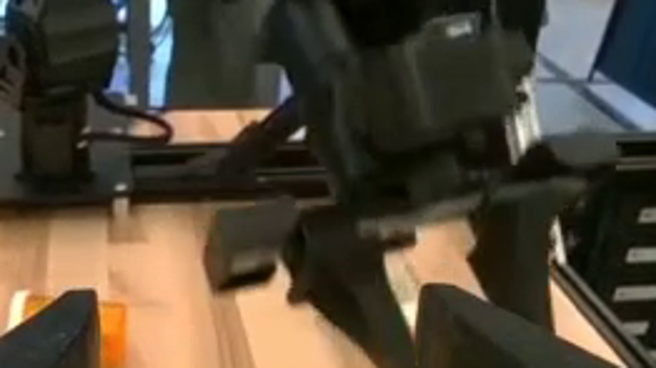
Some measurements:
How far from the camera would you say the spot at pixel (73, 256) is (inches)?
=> About 22.7in.
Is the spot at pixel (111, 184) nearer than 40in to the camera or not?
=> yes
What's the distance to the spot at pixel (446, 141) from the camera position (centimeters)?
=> 34.3cm.
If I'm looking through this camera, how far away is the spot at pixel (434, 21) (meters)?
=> The camera is 0.349m from the spot at pixel (434, 21).
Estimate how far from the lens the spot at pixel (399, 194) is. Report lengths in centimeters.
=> The camera is 35.0cm from the spot at pixel (399, 194).
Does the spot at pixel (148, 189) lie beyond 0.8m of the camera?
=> no
